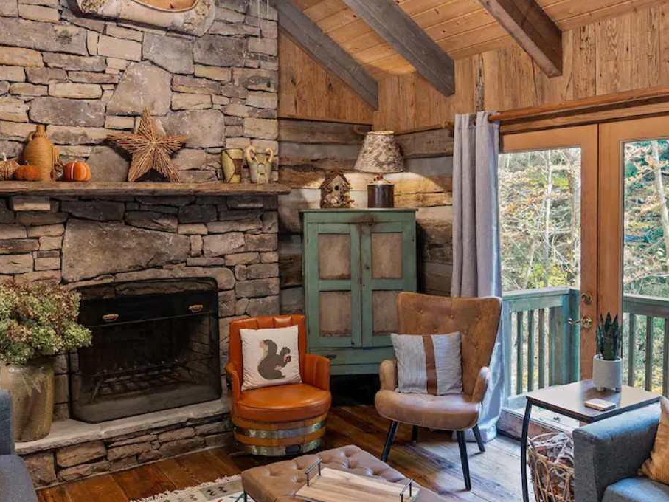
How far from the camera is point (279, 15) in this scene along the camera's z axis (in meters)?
4.84

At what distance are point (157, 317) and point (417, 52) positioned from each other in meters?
2.50

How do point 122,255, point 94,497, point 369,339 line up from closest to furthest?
point 94,497 < point 122,255 < point 369,339

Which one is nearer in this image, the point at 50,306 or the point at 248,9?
the point at 50,306

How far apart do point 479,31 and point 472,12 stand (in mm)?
179

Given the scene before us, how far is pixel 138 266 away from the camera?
4102 millimetres

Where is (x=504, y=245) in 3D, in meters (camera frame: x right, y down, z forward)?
(1.13, -0.04, 4.43)

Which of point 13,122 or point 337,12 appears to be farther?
point 337,12

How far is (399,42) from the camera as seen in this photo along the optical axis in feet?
14.9

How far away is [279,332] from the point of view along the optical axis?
4.10 metres

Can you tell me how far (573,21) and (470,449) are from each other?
8.56 feet

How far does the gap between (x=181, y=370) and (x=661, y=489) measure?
2828mm

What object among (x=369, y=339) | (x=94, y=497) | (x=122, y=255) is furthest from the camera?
(x=369, y=339)

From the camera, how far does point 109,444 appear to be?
377 cm

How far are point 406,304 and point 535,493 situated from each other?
1410 mm

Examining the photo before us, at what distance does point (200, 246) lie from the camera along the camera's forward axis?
433cm

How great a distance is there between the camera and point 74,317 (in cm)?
359

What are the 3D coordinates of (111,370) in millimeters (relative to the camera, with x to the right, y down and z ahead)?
(-1378, 734, 4015)

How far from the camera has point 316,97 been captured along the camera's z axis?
5.09 metres

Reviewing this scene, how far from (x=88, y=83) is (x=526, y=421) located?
308 centimetres

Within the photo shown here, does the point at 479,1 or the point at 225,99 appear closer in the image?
the point at 479,1

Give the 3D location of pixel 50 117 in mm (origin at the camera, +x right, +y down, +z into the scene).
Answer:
(-1648, -776, 3783)

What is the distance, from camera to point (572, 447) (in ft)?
10.3
